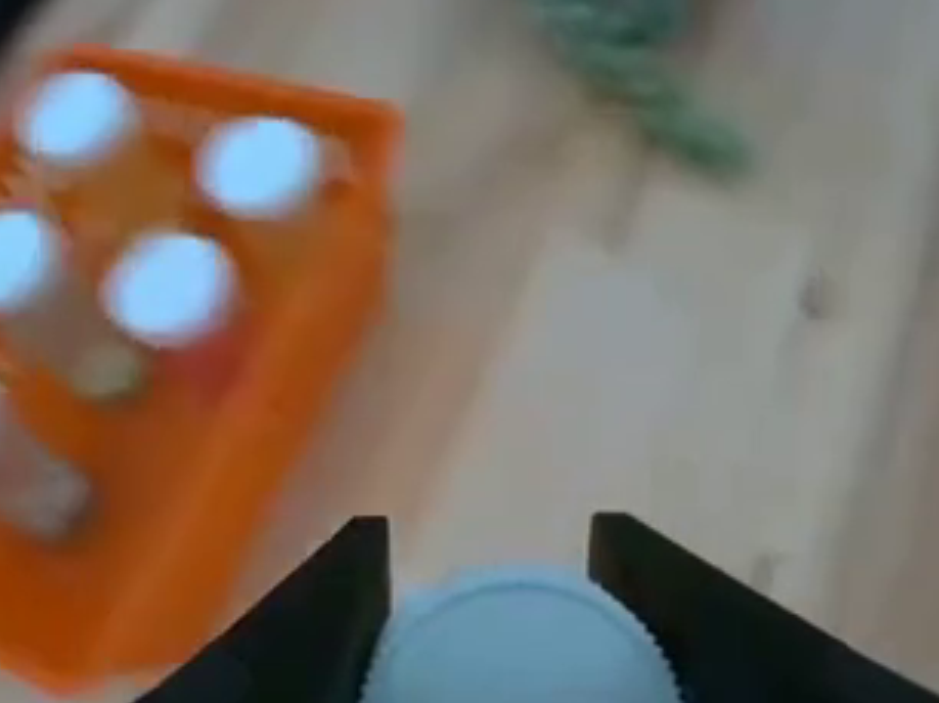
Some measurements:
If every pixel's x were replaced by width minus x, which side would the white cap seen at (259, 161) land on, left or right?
Right

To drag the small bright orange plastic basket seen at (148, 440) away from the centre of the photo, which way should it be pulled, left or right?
Left

